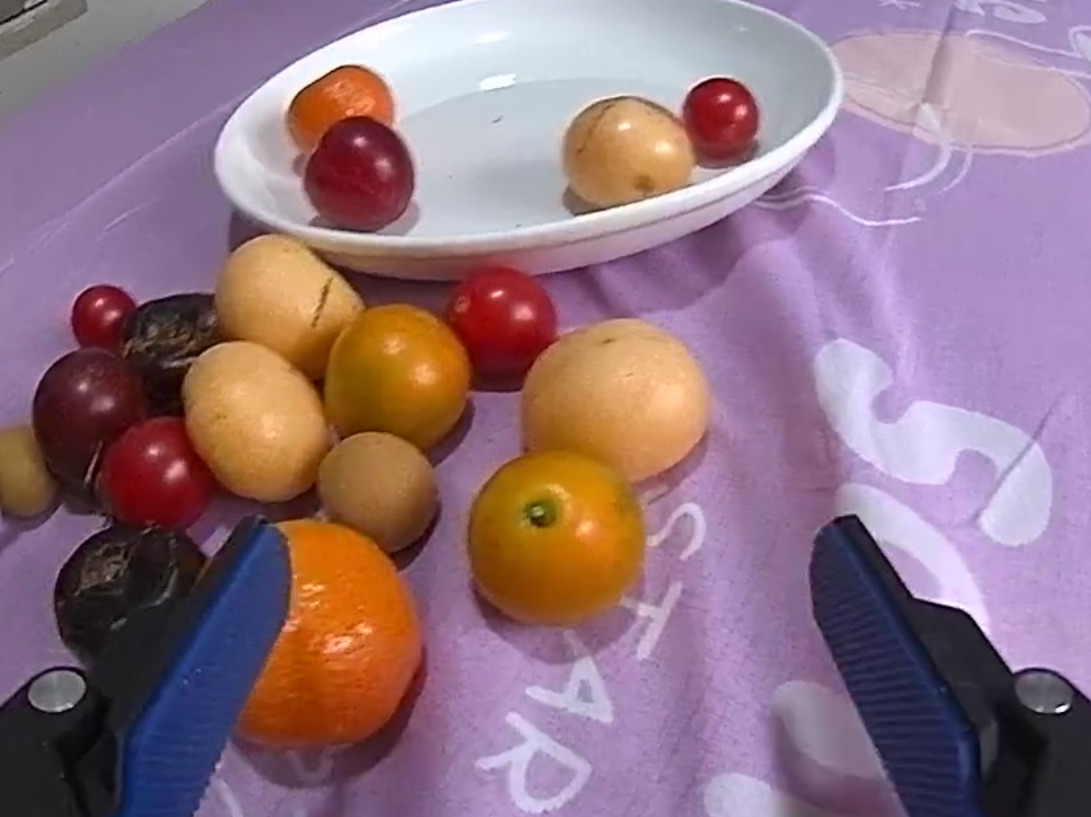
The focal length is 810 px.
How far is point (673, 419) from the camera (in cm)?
18.8
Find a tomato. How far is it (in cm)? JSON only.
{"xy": [497, 311], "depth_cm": 22.2}
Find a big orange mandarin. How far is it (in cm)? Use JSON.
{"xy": [345, 661], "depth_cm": 13.7}
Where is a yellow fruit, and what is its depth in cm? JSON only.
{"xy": [622, 394], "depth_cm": 18.8}
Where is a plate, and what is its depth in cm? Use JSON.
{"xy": [490, 80], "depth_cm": 39.8}
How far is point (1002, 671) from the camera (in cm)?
7.3
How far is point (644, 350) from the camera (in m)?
0.195
